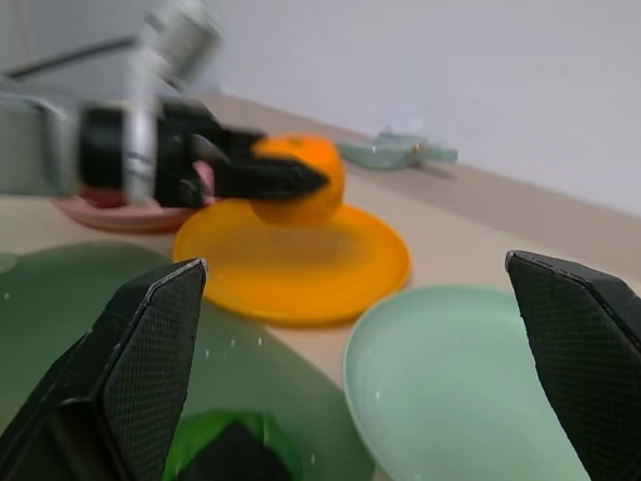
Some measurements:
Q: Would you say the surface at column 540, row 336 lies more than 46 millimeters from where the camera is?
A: yes
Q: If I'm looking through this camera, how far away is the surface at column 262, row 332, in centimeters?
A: 29.1 centimeters
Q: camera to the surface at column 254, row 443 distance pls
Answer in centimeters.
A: 16.7 centimeters
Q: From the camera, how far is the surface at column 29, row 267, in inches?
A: 13.0 inches
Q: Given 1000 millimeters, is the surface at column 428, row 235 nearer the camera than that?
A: yes
